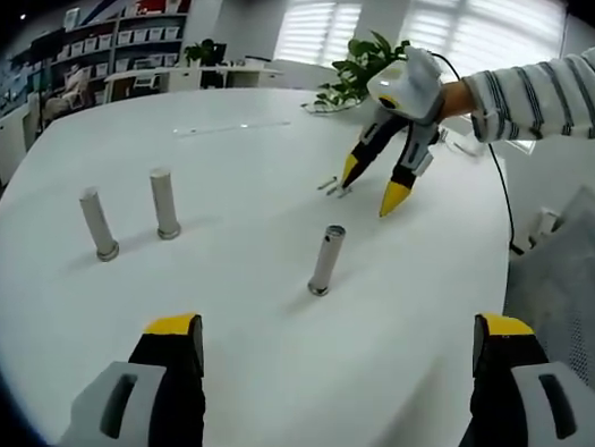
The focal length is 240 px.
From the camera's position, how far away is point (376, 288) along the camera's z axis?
0.20 m

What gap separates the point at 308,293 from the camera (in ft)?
0.63

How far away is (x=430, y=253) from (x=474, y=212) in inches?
8.61

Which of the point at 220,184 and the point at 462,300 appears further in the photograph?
the point at 220,184

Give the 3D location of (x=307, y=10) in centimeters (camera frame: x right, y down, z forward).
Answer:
(-0.2, -331.6, 267.5)

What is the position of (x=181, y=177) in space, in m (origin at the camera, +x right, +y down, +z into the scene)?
(-0.160, -0.060, 0.298)

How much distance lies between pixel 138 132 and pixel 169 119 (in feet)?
0.34

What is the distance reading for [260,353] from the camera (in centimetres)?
14.4

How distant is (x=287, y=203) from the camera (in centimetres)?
28.8

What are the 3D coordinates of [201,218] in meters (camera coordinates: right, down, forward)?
(-0.103, -0.005, 0.242)

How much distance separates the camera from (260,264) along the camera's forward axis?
20.8 centimetres

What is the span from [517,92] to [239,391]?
0.40 meters

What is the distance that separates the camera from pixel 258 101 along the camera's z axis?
0.77m

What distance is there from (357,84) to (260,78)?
2.60 metres

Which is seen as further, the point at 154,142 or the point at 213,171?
the point at 154,142

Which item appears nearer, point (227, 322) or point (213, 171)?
point (227, 322)

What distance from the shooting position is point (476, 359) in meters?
0.07

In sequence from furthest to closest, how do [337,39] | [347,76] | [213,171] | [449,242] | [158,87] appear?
1. [158,87]
2. [337,39]
3. [347,76]
4. [213,171]
5. [449,242]

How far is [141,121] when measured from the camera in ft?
1.53

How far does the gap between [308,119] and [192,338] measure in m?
0.67

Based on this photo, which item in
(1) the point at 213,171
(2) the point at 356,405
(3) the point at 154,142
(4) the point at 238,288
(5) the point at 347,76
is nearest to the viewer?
(2) the point at 356,405

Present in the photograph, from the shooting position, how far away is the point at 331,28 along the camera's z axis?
99.34 inches

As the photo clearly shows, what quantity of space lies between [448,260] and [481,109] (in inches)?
7.78
